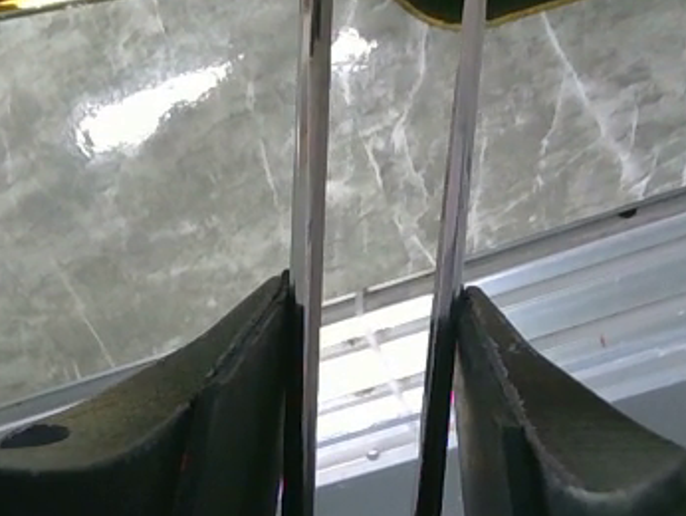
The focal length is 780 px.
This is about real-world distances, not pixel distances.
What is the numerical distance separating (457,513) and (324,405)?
0.099 metres

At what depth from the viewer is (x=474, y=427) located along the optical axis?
0.332 ft

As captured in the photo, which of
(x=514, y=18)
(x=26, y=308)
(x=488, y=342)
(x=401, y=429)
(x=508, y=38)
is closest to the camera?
(x=488, y=342)

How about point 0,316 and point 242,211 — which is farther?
point 0,316

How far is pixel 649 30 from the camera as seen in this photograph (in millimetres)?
277

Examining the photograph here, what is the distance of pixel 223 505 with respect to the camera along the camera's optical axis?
9.4cm

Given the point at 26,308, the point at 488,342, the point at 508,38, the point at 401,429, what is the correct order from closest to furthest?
the point at 488,342, the point at 508,38, the point at 26,308, the point at 401,429

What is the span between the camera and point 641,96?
290mm

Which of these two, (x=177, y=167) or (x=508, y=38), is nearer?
(x=508, y=38)

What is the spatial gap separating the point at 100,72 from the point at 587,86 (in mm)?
185

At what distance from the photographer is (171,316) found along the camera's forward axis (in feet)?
1.153

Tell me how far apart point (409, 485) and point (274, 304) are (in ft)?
0.956

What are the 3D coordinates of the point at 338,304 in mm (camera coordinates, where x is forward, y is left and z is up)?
(346, 1, -20)

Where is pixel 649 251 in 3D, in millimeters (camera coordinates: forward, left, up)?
(324, -132, 3)

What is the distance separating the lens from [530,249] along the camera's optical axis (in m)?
0.327

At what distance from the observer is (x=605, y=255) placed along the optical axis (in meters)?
0.326

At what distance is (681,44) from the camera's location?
279 millimetres

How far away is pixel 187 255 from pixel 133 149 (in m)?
0.051

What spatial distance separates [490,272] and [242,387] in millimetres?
244

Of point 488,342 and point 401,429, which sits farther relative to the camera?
point 401,429

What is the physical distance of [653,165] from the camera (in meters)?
0.305

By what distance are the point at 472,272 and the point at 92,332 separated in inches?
6.72

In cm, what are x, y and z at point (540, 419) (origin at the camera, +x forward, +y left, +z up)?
(8.3, -2.1, -1.7)
